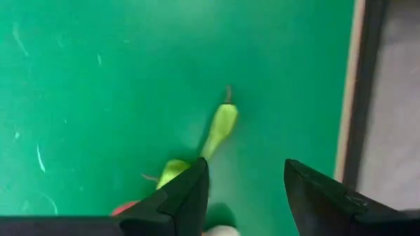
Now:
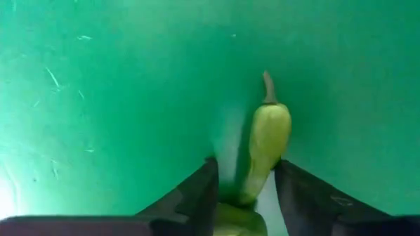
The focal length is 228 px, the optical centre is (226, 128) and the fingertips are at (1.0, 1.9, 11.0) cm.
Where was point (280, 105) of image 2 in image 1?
[233, 105]
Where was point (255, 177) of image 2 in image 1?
[209, 146]
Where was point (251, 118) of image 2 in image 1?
[211, 114]
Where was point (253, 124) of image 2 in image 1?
[215, 115]
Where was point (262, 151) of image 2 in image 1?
[218, 130]
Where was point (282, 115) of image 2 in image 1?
[233, 110]
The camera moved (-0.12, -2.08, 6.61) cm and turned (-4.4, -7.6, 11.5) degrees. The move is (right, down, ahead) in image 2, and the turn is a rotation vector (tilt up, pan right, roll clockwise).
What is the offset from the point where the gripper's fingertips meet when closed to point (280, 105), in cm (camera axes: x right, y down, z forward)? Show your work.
Match in image 1: (233, 105)
Lens distortion: small
Corrected for the turn = (233, 105) rotated by (4.4, 7.6, -11.5) degrees = (257, 83)
Parallax in x = 257 − 280 = -23 px
Pixels from centre = 257 − 226 = 31 px
Depth = (focal length × move right − pixels from centre × move ahead) ÷ parallax = (228 × (-0.12) − 31 × 6.61) ÷ (-23) = (-27.36 − 204.91) ÷ (-23) = -232.27 ÷ (-23) = 10.1 cm
Right of the camera = (x − centre x) × depth ÷ focal length = (280 − 226) × 10.1 ÷ 228 = 2.4 cm
Down from the camera = (y − centre y) × depth ÷ focal length = (105 − 128) × 10.1 ÷ 228 = -1.0 cm
From the fingertips = (right, down, depth) − fingertips = (2.4, -1.0, 10.1) − (1.0, 1.9, 11.0) = (1.4, -2.9, -0.9) cm
Between the fingers? no
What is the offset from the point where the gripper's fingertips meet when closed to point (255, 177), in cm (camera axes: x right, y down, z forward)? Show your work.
Match in image 1: (209, 146)
Lens distortion: small
Corrected for the turn = (209, 146) rotated by (4.4, 7.6, -11.5) degrees = (241, 129)
Parallax in y = 129 − 177 = -48 px
Pixels from centre = 129 − 128 = 1 px
Depth = (focal length × move down − pixels from centre × move ahead) ÷ parallax = (228 × (-2.08) − 1 × 6.61) ÷ (-48) = (-474.24 − 6.61) ÷ (-48) = -480.85 ÷ (-48) = 10.0 cm
Right of the camera = (x − centre x) × depth ÷ focal length = (255 − 226) × 10.0 ÷ 228 = 1.3 cm
Down from the camera = (y − centre y) × depth ÷ focal length = (177 − 128) × 10.0 ÷ 228 = 2.1 cm
From the fingertips = (right, down, depth) − fingertips = (1.3, 2.1, 10.0) − (1.0, 1.9, 11.0) = (0.3, 0.2, -1.0) cm
Between the fingers? yes
